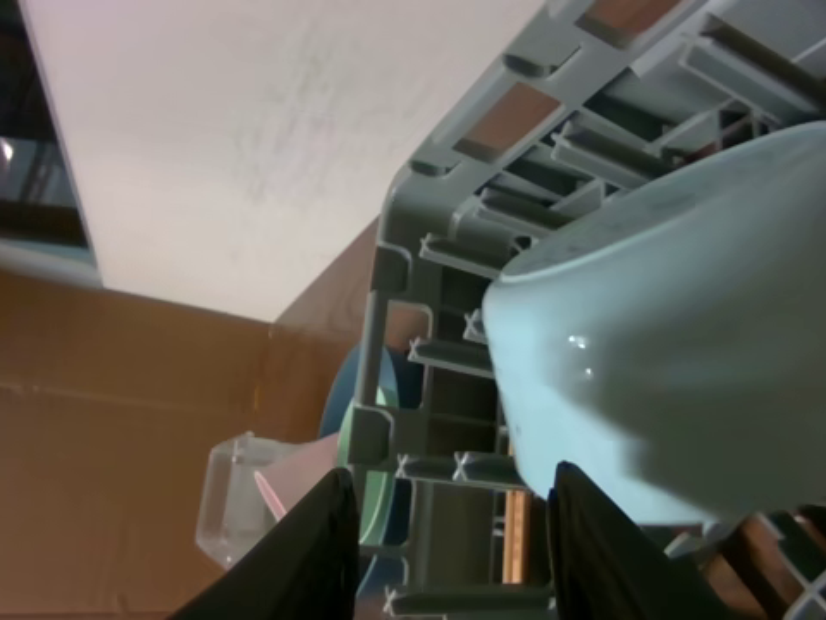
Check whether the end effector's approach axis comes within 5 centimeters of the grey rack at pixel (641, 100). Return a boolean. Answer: false
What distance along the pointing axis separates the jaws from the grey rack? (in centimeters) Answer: about 18.5 centimeters
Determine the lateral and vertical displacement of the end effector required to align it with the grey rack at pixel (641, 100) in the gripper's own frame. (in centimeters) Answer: right by 8.5 centimeters, up by 5.2 centimeters
